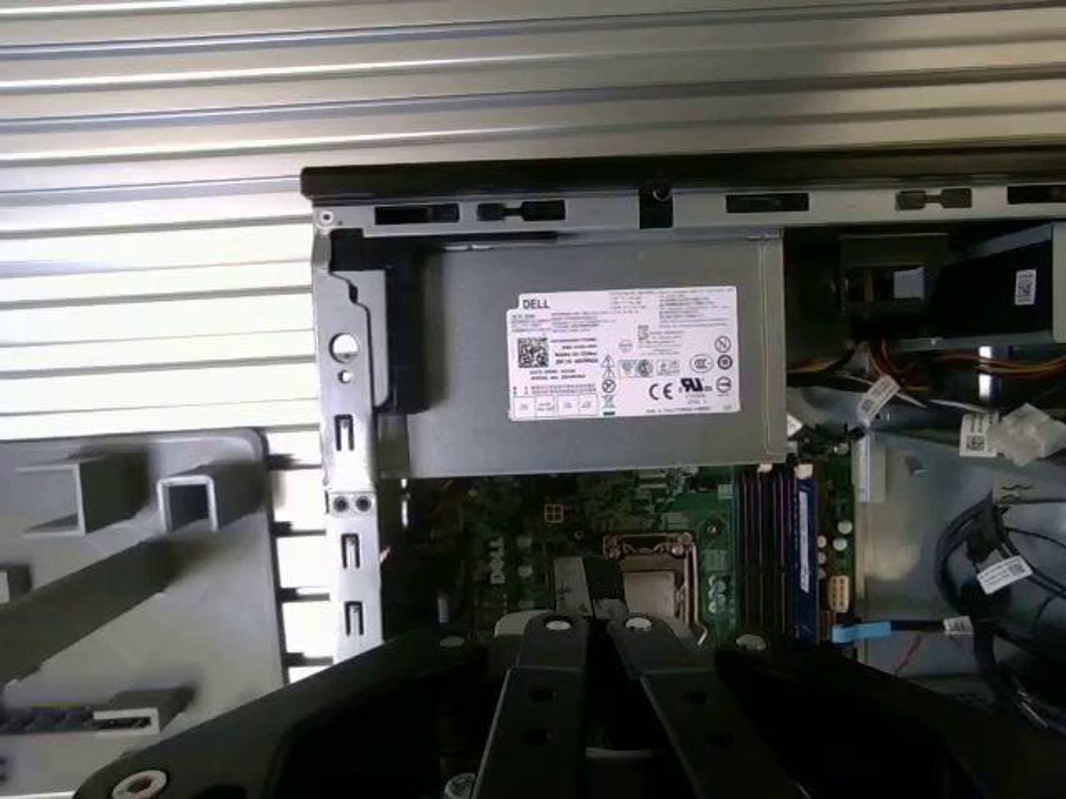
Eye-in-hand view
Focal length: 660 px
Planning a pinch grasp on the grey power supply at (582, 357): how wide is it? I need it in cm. Around 7.6 centimetres.
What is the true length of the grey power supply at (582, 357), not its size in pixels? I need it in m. Around 0.121 metres.
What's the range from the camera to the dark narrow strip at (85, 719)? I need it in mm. Around 369 millimetres.
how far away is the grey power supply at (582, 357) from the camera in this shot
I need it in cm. Around 22.3 centimetres.
